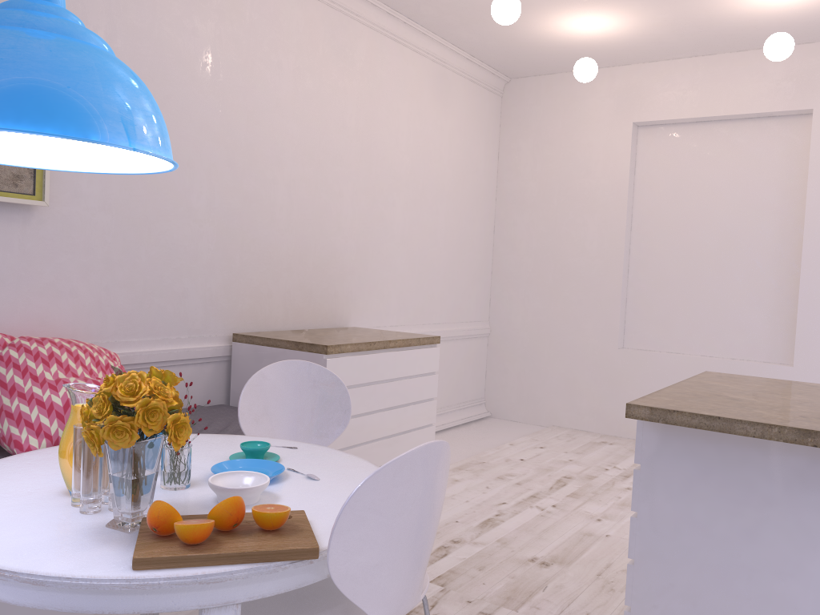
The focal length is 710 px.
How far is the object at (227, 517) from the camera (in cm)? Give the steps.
Edges: (147, 522), (289, 514)
Actual span ≈ 28.8 cm
Apparent span = √((289 - 147)² + (522 - 514)²) = 142 px
Distance = focal length × actual span / apparent span = 710 × 28.8 / 142 = 144.0 cm
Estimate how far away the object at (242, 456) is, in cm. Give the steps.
Edges: (230, 455), (280, 457)
Actual span ≈ 14.7 cm
Apparent span = √((280 - 230)² + (457 - 455)²) = 50 px
Distance = focal length × actual span / apparent span = 710 × 14.7 / 50 = 208.7 cm
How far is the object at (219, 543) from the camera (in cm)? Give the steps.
Edges: (135, 545), (314, 533)
Actual span ≈ 36.9 cm
Apparent span = √((314 - 135)² + (545 - 533)²) = 179 px
Distance = focal length × actual span / apparent span = 710 × 36.9 / 179 = 146.4 cm
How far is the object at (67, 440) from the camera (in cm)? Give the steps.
Edges: (93, 384), (72, 505)
Actual span ≈ 29.6 cm
Apparent span = √((93 - 72)² + (505 - 384)²) = 123 px
Distance = focal length × actual span / apparent span = 710 × 29.6 / 123 = 170.9 cm
